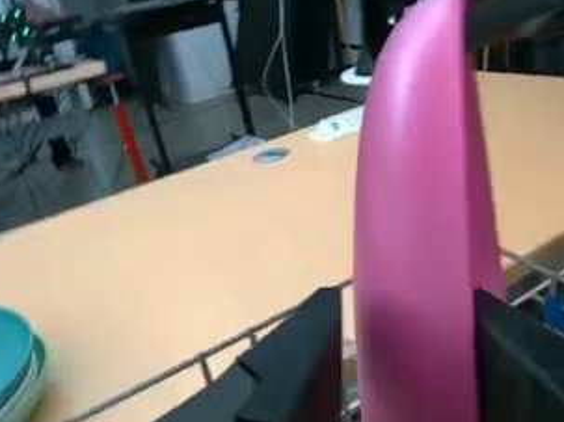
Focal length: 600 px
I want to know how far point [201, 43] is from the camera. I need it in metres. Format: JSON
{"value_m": 4.690}

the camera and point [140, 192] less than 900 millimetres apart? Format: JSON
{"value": false}

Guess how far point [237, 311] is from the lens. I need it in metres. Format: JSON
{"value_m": 0.657}

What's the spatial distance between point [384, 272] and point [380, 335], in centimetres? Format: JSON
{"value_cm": 1.1}

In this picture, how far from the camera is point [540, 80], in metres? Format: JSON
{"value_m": 1.344}

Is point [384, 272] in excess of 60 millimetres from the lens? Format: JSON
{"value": true}

